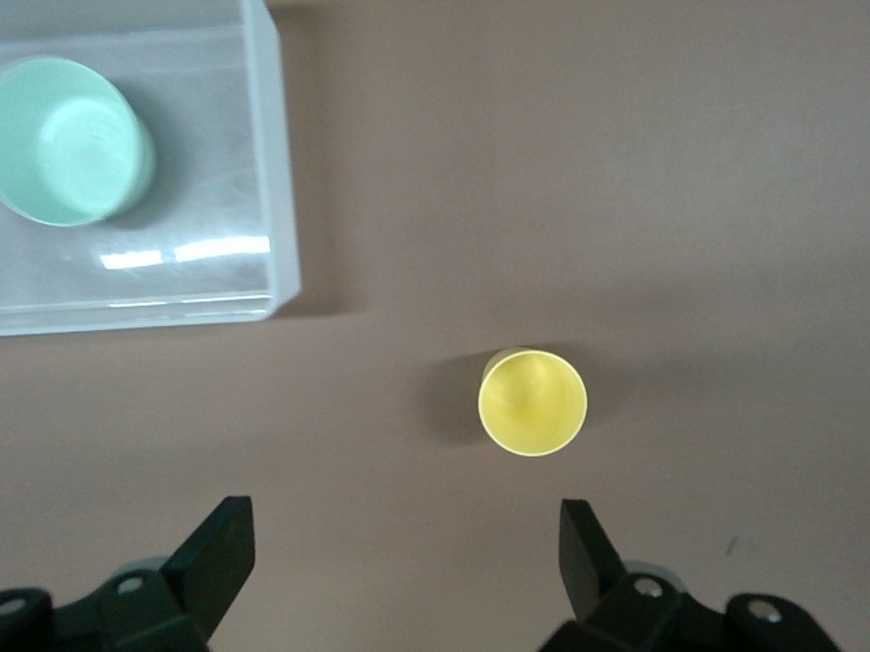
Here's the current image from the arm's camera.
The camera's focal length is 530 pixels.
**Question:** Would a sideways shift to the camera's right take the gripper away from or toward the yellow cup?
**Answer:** Toward.

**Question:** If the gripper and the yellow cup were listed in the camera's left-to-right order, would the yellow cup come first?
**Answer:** No.

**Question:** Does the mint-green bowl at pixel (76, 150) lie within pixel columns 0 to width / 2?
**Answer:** Yes.

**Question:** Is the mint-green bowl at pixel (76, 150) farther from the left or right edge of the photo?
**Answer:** Right.

